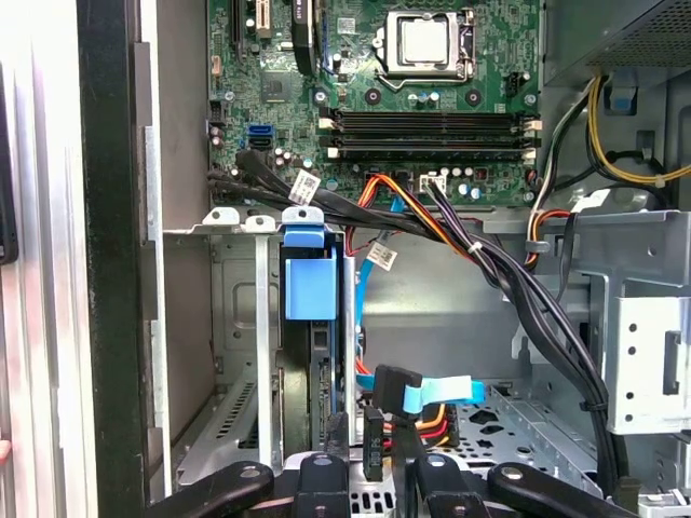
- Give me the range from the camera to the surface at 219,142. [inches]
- about 12.2 inches
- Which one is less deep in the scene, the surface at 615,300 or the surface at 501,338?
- the surface at 615,300
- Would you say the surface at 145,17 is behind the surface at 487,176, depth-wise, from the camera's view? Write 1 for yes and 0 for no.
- 0
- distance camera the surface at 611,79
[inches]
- about 12.4 inches
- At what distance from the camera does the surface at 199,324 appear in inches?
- about 11.6 inches
